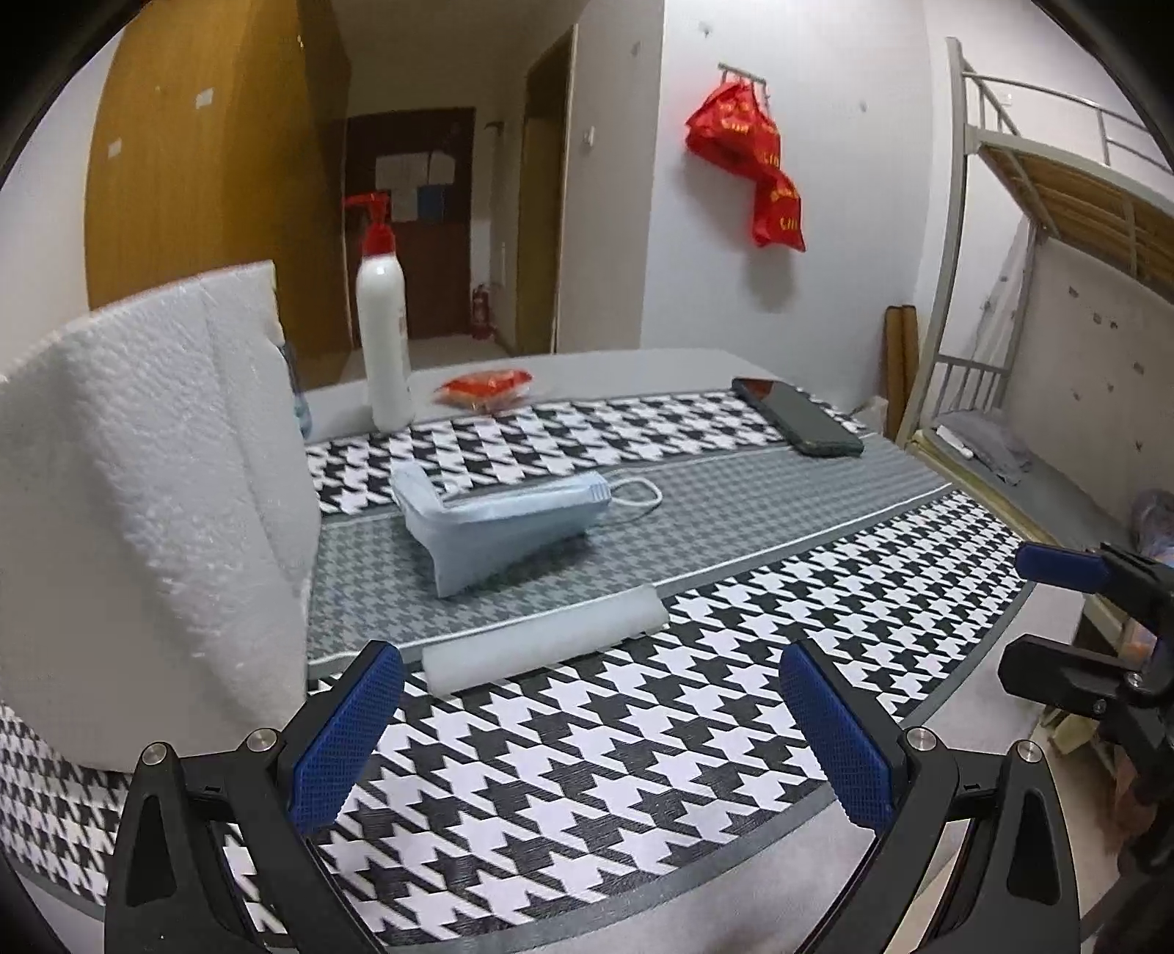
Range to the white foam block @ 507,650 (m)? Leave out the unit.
0.179

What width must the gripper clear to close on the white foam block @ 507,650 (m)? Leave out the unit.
0.022

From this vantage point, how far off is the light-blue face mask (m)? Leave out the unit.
0.194

